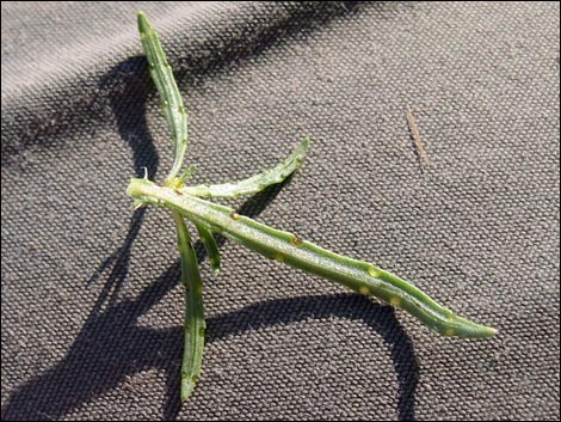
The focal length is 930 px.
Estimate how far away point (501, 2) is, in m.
0.10
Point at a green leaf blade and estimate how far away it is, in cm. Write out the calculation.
Position in the image: (314, 258)
Edges: (131, 183), (493, 334)
Size in the image = sqrt((493 - 131)^2 + (334 - 183)^2) = 392 px
True size ≈ 3.9 cm
Depth = focal length * true size / size in the image = 930 * 3.9 / 392 = 9.3 cm
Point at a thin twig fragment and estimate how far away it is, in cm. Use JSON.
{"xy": [417, 138], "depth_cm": 10.2}
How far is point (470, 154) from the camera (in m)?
0.10
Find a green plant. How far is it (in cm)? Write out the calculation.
Position in the image: (256, 231)
Edges: (141, 37), (492, 335)
Size in the image = sqrt((492 - 141)^2 + (335 - 37)^2) = 460 px
True size ≈ 4.5 cm
Depth = focal length * true size / size in the image = 930 * 4.5 / 460 = 9.1 cm
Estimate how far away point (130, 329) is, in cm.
10.0
